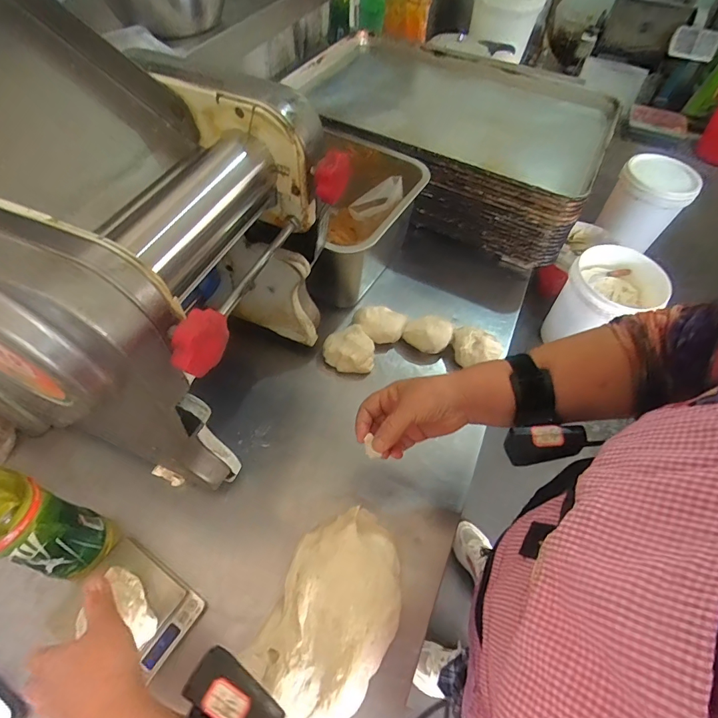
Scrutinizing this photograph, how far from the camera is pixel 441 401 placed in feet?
1.376

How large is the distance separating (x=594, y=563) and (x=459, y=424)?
206 millimetres

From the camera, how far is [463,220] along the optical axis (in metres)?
0.761

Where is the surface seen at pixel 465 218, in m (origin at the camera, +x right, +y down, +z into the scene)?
(0.192, -0.253, 0.757)

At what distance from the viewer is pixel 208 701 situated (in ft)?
0.933

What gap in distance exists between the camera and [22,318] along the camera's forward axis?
0.251 metres

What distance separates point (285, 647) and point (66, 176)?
501 mm

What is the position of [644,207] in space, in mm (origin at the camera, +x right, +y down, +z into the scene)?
(1243, -660, 1834)

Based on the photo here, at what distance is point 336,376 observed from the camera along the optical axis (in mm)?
641

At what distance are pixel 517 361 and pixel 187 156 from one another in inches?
15.29

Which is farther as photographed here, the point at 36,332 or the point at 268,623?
the point at 268,623

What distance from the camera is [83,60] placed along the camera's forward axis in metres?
0.377

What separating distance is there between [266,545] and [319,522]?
6.9cm

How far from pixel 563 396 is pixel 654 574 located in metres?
0.205

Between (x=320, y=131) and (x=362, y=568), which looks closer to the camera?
(x=320, y=131)

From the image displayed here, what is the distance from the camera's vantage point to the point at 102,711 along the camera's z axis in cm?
28.5

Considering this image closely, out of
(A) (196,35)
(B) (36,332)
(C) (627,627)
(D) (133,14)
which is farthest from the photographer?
(A) (196,35)

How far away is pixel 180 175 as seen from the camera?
1.421 feet

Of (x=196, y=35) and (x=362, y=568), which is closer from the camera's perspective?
(x=362, y=568)

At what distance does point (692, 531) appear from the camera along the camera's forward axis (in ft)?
0.715

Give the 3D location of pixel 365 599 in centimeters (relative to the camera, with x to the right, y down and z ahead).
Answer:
(0.7, 24.1, 42.3)

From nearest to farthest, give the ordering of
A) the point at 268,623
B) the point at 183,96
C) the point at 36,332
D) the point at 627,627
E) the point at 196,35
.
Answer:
the point at 627,627 < the point at 36,332 < the point at 183,96 < the point at 268,623 < the point at 196,35

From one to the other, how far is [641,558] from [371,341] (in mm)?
452
